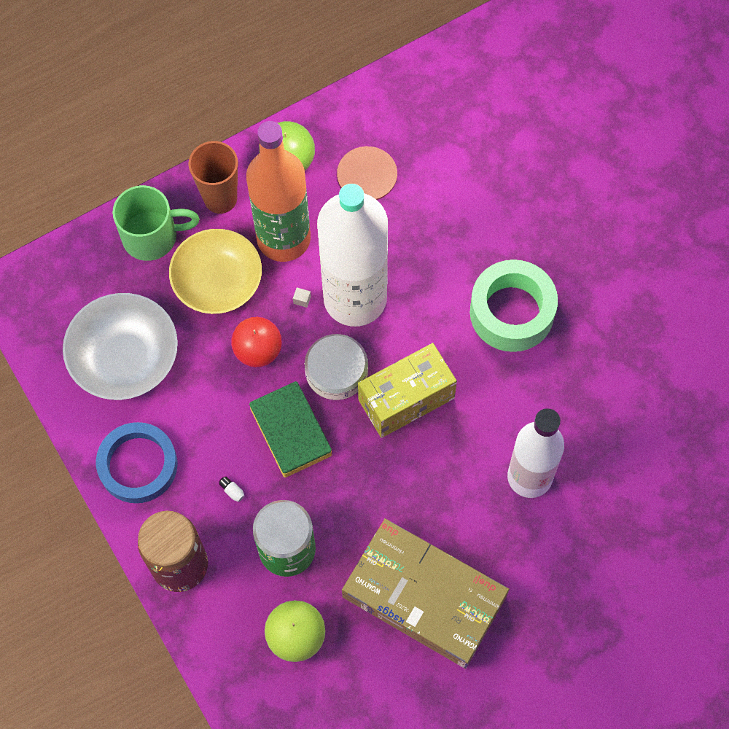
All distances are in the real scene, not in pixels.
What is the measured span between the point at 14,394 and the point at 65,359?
27.88 inches

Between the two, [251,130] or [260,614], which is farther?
[251,130]

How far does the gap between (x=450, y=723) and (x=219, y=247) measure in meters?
0.72

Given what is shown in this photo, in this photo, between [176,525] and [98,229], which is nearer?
[176,525]

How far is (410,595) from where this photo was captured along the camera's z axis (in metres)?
1.97

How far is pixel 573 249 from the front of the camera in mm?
2191

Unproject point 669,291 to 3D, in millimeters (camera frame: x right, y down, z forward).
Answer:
(422, -101, 2167)

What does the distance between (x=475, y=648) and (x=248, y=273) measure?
606 mm

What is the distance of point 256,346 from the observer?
6.826ft

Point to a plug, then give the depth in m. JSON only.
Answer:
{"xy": [231, 489], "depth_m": 2.054}

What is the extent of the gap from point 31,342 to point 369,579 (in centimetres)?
57.6

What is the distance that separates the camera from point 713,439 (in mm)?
2091

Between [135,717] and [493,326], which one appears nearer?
[493,326]

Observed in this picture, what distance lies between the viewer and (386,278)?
6.853 feet

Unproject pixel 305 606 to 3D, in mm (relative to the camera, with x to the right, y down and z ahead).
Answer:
(-73, 302, 1958)

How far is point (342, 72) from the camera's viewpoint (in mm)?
2991

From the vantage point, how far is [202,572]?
78.88 inches

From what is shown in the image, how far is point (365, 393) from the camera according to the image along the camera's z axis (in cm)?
204.3
